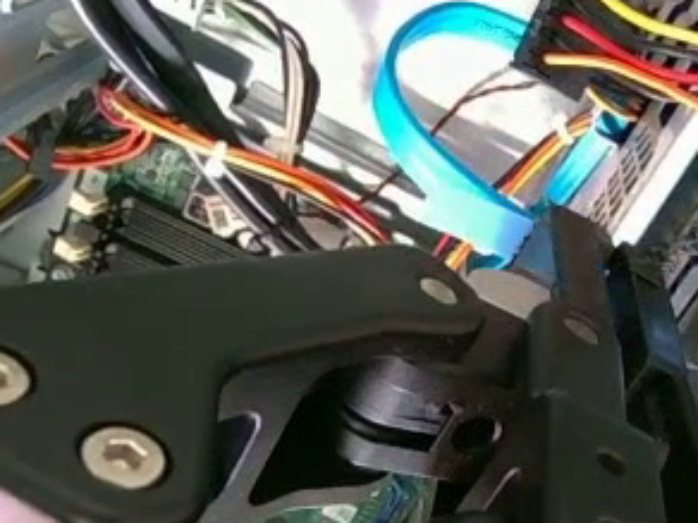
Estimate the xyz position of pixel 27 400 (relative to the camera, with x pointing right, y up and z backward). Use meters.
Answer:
(-0.024, -0.011, -0.076)

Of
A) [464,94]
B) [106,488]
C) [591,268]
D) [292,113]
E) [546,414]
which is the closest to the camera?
[106,488]

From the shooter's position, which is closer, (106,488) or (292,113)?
(106,488)

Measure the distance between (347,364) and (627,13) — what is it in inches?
3.60

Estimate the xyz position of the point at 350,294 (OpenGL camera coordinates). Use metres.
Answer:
(0.000, -0.004, -0.105)

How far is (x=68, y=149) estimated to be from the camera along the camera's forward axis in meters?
0.328

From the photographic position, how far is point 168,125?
0.254m

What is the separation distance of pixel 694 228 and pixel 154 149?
220 mm

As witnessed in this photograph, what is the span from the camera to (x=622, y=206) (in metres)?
0.200

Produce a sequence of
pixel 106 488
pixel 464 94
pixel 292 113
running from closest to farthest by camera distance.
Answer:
pixel 106 488 → pixel 292 113 → pixel 464 94

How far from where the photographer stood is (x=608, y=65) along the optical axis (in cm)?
16.0

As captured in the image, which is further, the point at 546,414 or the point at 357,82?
the point at 357,82

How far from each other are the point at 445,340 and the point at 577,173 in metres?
0.162

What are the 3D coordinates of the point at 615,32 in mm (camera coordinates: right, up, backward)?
(46, 40, -163)

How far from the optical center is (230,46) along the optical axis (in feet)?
1.127

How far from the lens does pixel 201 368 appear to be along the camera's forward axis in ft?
0.281

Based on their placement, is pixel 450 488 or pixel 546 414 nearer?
pixel 546 414

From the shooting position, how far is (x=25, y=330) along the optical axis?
0.273 ft

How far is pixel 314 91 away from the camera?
0.293 meters

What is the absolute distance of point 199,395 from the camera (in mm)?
83

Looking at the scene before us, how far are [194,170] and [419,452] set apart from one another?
0.836 ft

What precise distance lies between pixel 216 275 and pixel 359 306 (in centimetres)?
1.5

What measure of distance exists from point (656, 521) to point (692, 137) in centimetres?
11.9
